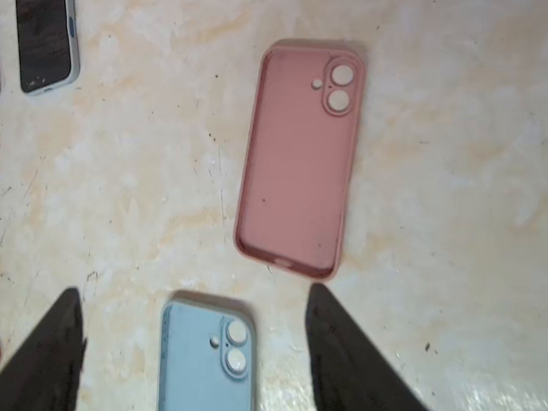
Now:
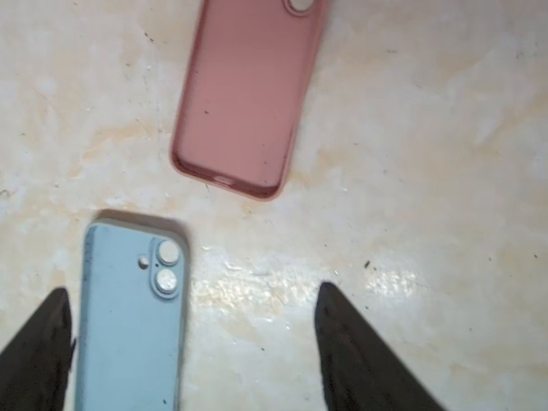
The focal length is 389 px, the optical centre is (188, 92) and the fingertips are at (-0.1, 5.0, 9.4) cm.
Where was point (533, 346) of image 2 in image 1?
out of view
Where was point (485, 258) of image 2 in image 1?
out of view
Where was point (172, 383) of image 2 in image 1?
out of view
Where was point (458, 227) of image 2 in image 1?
[514, 309]
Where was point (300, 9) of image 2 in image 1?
[338, 109]
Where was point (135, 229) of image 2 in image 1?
[206, 309]
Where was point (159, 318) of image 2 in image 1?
[230, 397]
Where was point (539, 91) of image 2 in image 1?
out of view
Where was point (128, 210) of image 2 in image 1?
[199, 291]
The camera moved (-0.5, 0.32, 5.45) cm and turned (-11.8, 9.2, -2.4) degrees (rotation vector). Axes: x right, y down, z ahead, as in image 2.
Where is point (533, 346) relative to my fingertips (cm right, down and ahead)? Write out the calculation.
In image 1: out of view, so can't triangulate
Depth by eye ≈ 20.2 cm
Right of the camera ≈ 17.9 cm
Down from the camera ≈ 12.5 cm
Offset = (right, down, depth) - fingertips = (17.9, 12.5, 20.2) - (-0.1, 5.0, 9.4) = (18.0, 7.5, 10.8) cm
Between the fingers? no
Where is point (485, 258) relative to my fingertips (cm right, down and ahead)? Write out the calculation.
In image 1: out of view, so can't triangulate
Depth by eye ≈ 20.8 cm
Right of the camera ≈ 15.9 cm
Down from the camera ≈ 8.4 cm
Offset = (right, down, depth) - fingertips = (15.9, 8.4, 20.8) - (-0.1, 5.0, 9.4) = (16.0, 3.4, 11.4) cm
Between the fingers? no
